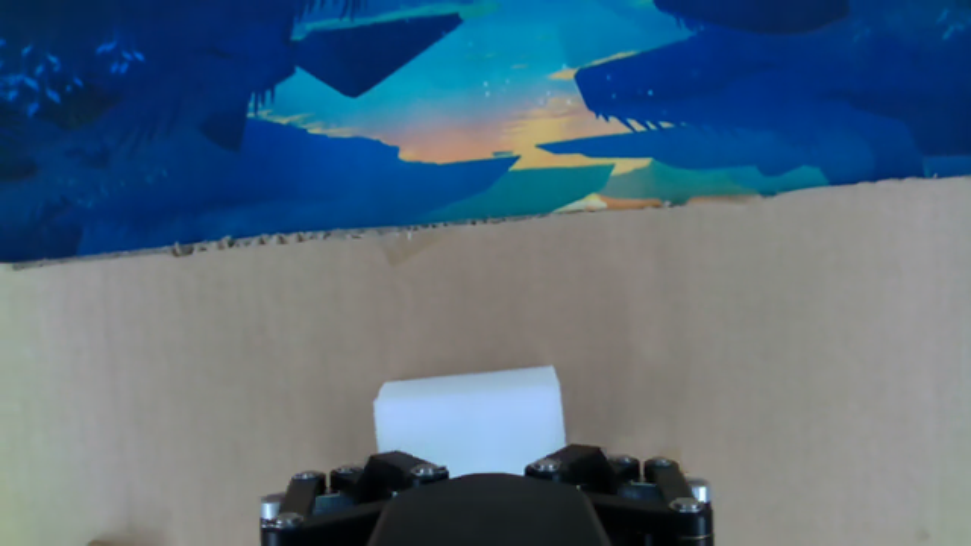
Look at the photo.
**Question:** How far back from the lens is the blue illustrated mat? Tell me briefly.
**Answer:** Roughly 27.7cm from the viewpoint.

